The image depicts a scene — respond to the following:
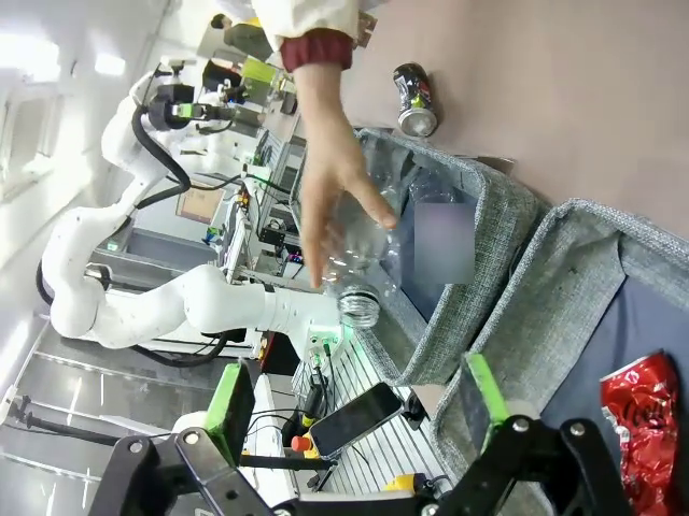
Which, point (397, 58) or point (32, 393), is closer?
point (397, 58)

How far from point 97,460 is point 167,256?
10.178 ft

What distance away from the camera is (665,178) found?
0.742ft

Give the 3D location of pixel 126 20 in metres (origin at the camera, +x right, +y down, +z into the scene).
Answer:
(-2.233, -2.489, 2.981)

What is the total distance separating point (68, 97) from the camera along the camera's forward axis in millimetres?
2415

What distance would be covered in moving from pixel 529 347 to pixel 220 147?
8.289 ft

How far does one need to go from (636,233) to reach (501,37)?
38.8 centimetres

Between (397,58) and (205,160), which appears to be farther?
(205,160)

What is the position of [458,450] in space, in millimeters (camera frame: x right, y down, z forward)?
(90, 149, 280)

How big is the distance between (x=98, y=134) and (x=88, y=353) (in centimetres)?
225.9

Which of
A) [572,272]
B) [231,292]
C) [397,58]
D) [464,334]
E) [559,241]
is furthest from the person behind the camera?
[231,292]

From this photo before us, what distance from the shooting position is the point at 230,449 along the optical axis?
10.3 cm

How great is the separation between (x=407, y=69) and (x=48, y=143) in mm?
3065

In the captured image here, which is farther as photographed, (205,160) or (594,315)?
(205,160)

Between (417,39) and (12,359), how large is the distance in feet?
10.987

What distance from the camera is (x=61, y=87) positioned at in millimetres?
2234

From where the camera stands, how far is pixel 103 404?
253.5 centimetres

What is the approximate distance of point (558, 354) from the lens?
0.929ft

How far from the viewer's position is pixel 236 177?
7.482ft

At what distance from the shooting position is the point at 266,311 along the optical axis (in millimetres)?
901

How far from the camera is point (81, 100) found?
2698 millimetres

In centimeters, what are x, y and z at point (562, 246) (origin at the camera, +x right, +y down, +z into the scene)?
(15.3, -1.3, 24.7)

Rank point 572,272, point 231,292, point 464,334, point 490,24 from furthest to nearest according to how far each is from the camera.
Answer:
point 231,292 > point 490,24 > point 464,334 > point 572,272
